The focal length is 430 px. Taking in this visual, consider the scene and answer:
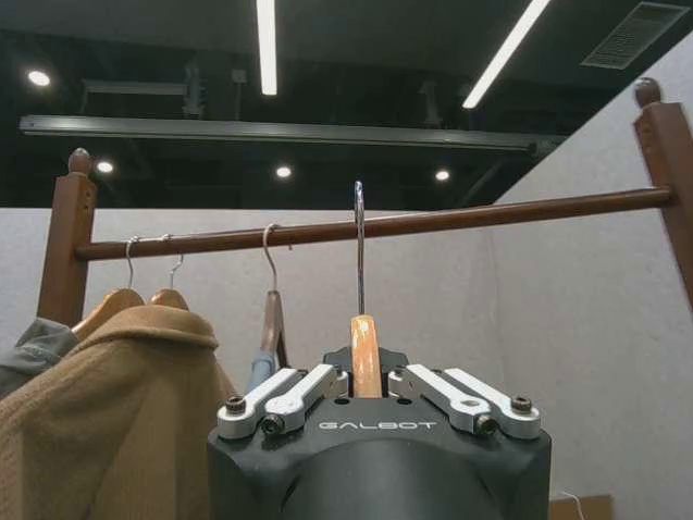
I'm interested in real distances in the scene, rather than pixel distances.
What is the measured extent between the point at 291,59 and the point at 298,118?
43.65 inches

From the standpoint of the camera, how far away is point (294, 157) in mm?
5118

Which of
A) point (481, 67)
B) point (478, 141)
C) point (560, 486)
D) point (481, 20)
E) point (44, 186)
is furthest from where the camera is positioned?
point (44, 186)

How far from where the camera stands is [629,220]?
1.516 meters

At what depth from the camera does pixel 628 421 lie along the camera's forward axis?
1524mm

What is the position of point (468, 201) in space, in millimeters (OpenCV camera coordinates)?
(1570, -754, 5509)

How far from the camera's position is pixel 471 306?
236.2cm

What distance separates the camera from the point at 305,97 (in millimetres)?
4401

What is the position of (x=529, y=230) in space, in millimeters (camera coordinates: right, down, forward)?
(909, -150, 2121)

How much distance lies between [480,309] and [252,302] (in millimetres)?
1236

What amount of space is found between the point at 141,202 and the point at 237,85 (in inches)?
85.38

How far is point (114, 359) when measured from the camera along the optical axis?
1.145 feet

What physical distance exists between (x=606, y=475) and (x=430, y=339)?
3.099 ft

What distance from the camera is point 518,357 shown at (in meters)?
2.182

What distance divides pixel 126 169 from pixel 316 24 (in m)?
3.063

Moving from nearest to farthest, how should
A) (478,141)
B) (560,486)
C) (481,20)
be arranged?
1. (560,486)
2. (481,20)
3. (478,141)

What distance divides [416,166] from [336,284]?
11.796ft

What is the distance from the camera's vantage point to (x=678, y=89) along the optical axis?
52.78 inches

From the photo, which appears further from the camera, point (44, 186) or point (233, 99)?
point (44, 186)

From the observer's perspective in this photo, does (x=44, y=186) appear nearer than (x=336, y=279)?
No

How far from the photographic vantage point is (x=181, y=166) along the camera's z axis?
5402 millimetres

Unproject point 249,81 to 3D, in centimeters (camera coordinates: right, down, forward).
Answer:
(-95.7, -177.2, 419.0)

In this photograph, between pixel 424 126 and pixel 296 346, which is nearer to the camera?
pixel 296 346
